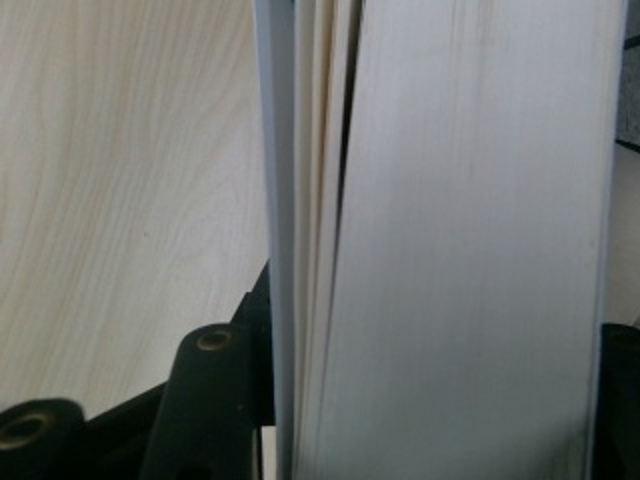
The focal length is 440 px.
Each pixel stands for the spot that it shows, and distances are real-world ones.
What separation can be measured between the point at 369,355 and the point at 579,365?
3.0 cm

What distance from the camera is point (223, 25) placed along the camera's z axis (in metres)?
0.313

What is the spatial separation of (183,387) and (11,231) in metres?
0.286

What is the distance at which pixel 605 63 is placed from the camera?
0.060 meters

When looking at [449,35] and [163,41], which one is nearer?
[449,35]

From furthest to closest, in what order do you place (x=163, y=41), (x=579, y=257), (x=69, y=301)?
(x=163, y=41), (x=69, y=301), (x=579, y=257)

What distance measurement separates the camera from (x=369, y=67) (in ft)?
0.207

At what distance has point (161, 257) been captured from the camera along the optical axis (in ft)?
0.954

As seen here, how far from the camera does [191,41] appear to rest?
311mm

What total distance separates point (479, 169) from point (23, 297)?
1.016ft

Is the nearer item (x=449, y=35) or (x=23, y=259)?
(x=449, y=35)

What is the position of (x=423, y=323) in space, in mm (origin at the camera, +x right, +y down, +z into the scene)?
(15, 12, 62)

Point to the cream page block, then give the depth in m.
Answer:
[461, 249], 0.061 m

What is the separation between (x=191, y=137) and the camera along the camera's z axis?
302 millimetres

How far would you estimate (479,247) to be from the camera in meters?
0.061

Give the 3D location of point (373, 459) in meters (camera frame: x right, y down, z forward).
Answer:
(0.008, 0.032, 0.063)

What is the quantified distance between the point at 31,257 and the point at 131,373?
98mm

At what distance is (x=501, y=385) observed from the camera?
0.061 m
